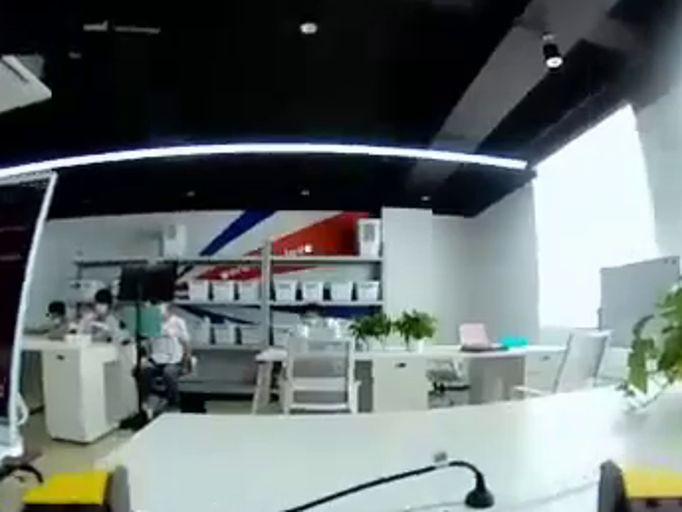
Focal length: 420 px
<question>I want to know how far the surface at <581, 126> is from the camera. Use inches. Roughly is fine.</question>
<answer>132 in.</answer>
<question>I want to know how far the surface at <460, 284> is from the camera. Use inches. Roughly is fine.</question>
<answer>219 in.</answer>
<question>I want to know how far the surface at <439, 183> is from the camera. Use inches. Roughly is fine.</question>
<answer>213 in.</answer>
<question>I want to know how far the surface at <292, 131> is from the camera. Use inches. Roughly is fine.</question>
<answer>167 in.</answer>
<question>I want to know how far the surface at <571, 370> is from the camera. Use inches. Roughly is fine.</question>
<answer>79 in.</answer>
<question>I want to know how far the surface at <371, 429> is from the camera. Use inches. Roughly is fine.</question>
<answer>32 in.</answer>
